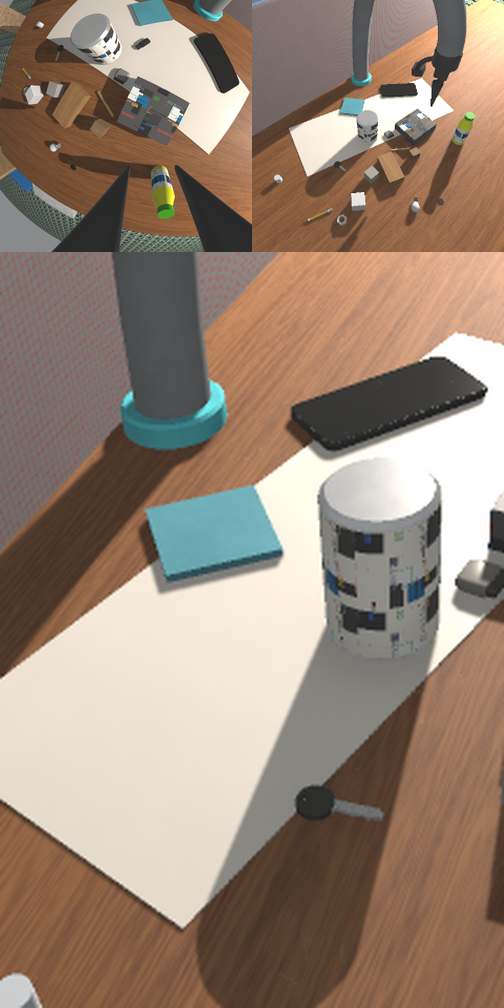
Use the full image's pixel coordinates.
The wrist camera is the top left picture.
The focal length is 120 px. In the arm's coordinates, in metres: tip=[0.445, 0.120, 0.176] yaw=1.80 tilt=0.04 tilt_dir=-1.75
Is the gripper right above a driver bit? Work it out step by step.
Driver bit: pixel (105, 104)
Going straight down, the gripper lands at: (149, 131)
Offset right in the image ≈ -0.100 m
Offset up in the image ≈ 0.056 m
Image right, in the arm's axes = (cos(yaw), sin(yaw)) = (cos(1.80), sin(1.80)) = (-0.227, 0.974)
Image up, in the arm's axes = (-sin(yaw), cos(yaw)) = (-0.974, -0.227)
Move = offset right × image right + offset up × image up = -0.100 × (-0.227, 0.974) + 0.056 × (-0.974, -0.227) = (-0.032, -0.110) m
New position = tip + move = (0.445, 0.120) + (-0.032, -0.110) = (0.413, 0.010) m
Distance to move = √((-0.032)² + (-0.110)²) = 0.115 m
Lined up (within 0.02 m)? 0.115 ≥ 0.02, so no
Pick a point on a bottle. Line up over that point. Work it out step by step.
Bottle: pixel (162, 192)
Going straight down, the gripper lands at: (149, 131)
Offset right in the image ≈ 0.025 m
Offset up in the image ≈ -0.102 m
Image right, in the arm's axes = (cos(yaw), sin(yaw)) = (cos(1.80), sin(1.80)) = (-0.227, 0.974)
Image up, in the arm's axes = (-sin(yaw), cos(yaw)) = (-0.974, -0.227)
Move = offset right × image right + offset up × image up = 0.025 × (-0.227, 0.974) + (-0.102) × (-0.974, -0.227) = (0.094, 0.048) m
New position = tip + move = (0.445, 0.120) + (0.094, 0.048) = (0.539, 0.168) m
Distance to move = √(0.094² + 0.048²) = 0.106 m
Lined up already (within 0.02 m)? 0.106 ≥ 0.02, so no
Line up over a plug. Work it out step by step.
Plug: pixel (121, 76)
Going straight down, the gripper lands at: (149, 131)
Offset right in the image ≈ -0.061 m
Offset up in the image ≈ 0.117 m
Image right, in the arm's axes = (cos(yaw), sin(yaw)) = (cos(1.80), sin(1.80)) = (-0.227, 0.974)
Image up, in the arm's axes = (-sin(yaw), cos(yaw)) = (-0.974, -0.227)
Move = offset right × image right + offset up × image up = -0.061 × (-0.227, 0.974) + 0.117 × (-0.974, -0.227) = (-0.100, -0.086) m
New position = tip + move = (0.445, 0.120) + (-0.100, -0.086) = (0.345, 0.034) m
Distance to move = √((-0.100)² + (-0.086)²) = 0.132 m
Lined up already (within 0.02 m)? 0.132 ≥ 0.02, so no
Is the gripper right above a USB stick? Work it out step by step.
USB stick: pixel (143, 43)
Going straight down, the gripper lands at: (149, 131)
Offset right in the image ≈ -0.015 m
Offset up in the image ≈ 0.197 m
Image right, in the arm's axes = (cos(yaw), sin(yaw)) = (cos(1.80), sin(1.80)) = (-0.227, 0.974)
Image up, in the arm's axes = (-sin(yaw), cos(yaw)) = (-0.974, -0.227)
Move = offset right × image right + offset up × image up = -0.015 × (-0.227, 0.974) + 0.197 × (-0.974, -0.227) = (-0.188, -0.059) m
New position = tip + move = (0.445, 0.120) + (-0.188, -0.059) = (0.257, 0.061) m
Distance to move = √((-0.188)² + (-0.059)²) = 0.197 m
Lined up (within 0.02 m)? 0.197 ≥ 0.02, so no
